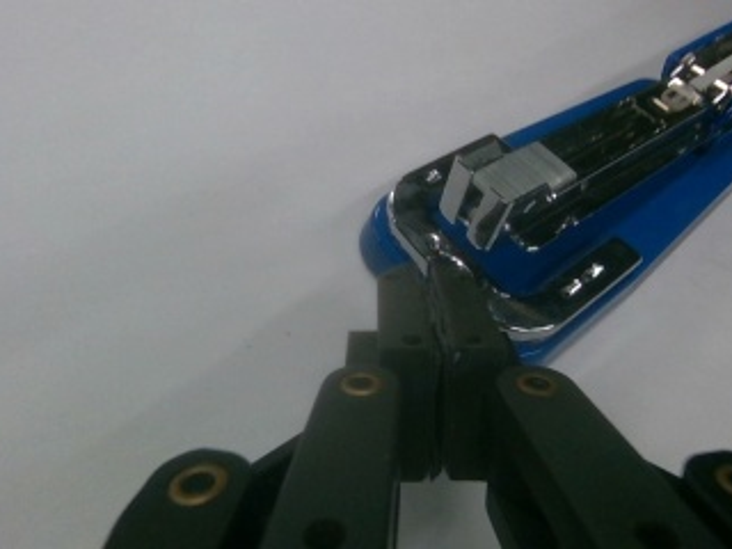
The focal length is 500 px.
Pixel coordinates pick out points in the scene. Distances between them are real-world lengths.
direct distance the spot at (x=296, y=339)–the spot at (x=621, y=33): 0.200 meters
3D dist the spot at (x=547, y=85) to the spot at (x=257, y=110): 0.107 meters
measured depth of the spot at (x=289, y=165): 0.143 meters
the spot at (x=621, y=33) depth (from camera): 0.212 meters
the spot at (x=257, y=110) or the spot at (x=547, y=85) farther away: the spot at (x=547, y=85)
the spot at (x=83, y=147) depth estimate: 0.138 meters
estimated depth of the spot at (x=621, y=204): 0.128 meters
